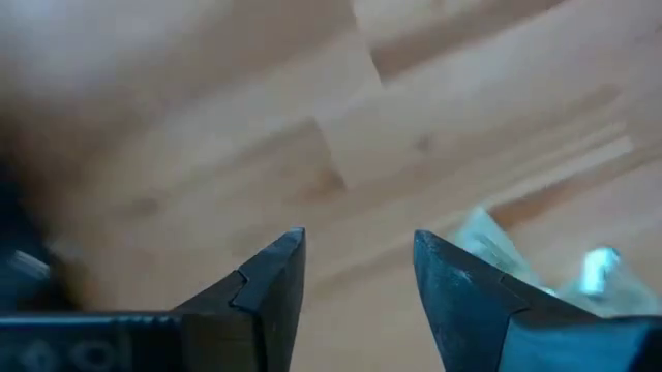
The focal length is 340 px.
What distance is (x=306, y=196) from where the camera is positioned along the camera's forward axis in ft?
0.63

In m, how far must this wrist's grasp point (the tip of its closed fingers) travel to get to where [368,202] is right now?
0.09

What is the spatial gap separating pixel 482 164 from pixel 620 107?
0.258 feet

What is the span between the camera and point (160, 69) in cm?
17.9

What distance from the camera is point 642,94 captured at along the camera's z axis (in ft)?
0.58

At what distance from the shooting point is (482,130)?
0.602 feet

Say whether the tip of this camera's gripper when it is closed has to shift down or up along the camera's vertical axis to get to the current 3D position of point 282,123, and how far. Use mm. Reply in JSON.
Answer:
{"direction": "up", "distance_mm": 55}

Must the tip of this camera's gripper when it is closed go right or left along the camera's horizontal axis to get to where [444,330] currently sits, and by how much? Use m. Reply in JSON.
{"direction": "right", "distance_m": 0.018}

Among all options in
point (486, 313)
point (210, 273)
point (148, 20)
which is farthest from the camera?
point (210, 273)

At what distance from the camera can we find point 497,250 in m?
0.20

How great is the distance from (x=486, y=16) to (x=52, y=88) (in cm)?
23.6

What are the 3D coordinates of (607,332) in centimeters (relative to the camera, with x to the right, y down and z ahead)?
(3.4, 1.8, 4.1)

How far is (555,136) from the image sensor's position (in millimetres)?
184

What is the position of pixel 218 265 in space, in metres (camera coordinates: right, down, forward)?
(-0.069, 0.046, 0.202)

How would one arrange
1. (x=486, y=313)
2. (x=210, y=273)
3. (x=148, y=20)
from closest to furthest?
(x=486, y=313) < (x=148, y=20) < (x=210, y=273)

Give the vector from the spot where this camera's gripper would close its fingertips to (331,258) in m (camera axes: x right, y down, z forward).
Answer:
(-0.011, 0.022, 0.091)

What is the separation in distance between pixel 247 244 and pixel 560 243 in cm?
18.5

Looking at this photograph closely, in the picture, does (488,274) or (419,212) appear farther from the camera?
(419,212)

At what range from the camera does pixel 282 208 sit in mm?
194

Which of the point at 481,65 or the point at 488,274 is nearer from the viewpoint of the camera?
the point at 488,274

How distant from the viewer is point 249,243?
19.9 centimetres

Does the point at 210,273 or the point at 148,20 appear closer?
the point at 148,20

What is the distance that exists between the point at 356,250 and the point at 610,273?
152 mm

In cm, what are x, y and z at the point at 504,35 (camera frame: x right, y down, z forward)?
(8.9, -8.0, 17.3)

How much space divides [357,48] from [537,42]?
0.309ft

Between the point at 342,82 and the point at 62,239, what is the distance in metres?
0.19

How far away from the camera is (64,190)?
0.634ft
